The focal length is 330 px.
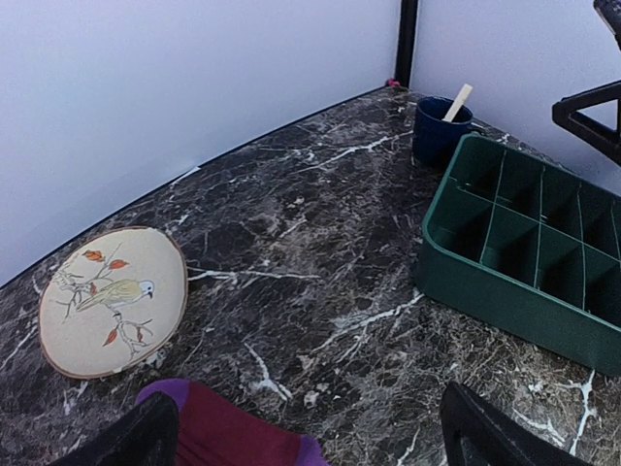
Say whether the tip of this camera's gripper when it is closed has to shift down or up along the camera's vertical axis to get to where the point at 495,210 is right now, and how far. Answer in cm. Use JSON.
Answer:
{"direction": "up", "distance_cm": 7.9}

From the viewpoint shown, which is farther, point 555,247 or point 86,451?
point 555,247

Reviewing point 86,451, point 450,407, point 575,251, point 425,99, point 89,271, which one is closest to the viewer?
point 86,451

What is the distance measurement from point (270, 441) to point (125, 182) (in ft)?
1.341

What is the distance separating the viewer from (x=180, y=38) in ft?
1.278

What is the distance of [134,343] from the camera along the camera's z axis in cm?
29.3

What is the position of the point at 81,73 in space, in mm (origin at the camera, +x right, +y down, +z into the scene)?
(-279, -203, 324)

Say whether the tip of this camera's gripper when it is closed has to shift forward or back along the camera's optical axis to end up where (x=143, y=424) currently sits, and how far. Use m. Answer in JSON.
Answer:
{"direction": "back", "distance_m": 0.022}

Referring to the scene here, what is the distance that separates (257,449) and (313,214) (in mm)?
284

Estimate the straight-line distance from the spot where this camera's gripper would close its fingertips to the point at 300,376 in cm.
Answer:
20.6

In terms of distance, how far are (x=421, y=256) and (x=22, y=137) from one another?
48.9 cm

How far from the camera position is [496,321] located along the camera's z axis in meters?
0.288

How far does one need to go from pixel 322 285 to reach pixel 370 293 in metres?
0.051

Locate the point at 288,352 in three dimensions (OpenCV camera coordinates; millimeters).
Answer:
(-13, 111, 299)

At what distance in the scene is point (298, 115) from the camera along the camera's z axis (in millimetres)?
624

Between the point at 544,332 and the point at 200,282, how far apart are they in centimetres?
36.5

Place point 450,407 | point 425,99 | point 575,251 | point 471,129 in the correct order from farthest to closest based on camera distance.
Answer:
point 425,99
point 471,129
point 575,251
point 450,407

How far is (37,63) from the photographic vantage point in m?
0.274

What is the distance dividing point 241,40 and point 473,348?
51.8 centimetres

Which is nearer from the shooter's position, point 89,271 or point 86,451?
point 86,451

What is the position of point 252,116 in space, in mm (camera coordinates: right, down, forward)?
(-87, -206, 553)

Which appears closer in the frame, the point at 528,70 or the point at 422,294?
the point at 422,294

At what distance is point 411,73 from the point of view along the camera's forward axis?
0.757m

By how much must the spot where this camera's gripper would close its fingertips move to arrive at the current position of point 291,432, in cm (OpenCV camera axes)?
(-1.1, 11.3, 15.3)

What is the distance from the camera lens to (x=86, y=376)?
250 mm

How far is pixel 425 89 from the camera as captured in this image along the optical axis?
0.754 metres

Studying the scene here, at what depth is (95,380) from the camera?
0.898 ft
